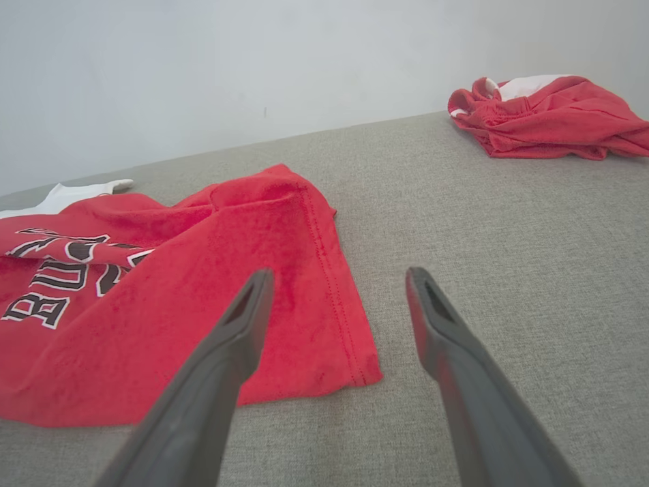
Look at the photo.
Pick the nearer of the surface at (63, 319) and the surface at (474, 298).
The surface at (474, 298)
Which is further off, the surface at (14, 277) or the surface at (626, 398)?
The surface at (14, 277)
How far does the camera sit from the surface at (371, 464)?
Approximately 147 mm
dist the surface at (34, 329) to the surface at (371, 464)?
Approximately 256 mm
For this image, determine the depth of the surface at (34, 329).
Approximately 246 mm
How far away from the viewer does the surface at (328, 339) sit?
Approximately 189 mm
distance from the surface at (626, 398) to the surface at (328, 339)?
Approximately 151 mm
